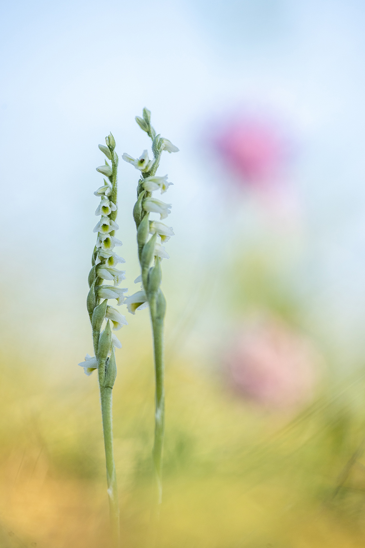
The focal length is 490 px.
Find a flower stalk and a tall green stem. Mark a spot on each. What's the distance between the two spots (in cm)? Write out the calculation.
Flower stalk: pixel (108, 317), depth ≈ 15.0 cm
Tall green stem: pixel (158, 397), depth ≈ 13.2 cm
Difference in the image plane ≈ 2.6 cm
Depth difference = 15.0 - 13.2 = 1.8 cm
Straight-line distance = sqrt(difference in the image plane^2 + depth difference^2) = sqrt(2.6^2 + 1.8^2) = 3.2 cm
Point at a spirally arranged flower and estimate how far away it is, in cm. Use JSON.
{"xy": [153, 267], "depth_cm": 13.8}
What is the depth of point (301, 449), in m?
0.21
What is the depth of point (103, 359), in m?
0.14
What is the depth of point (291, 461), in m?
0.21
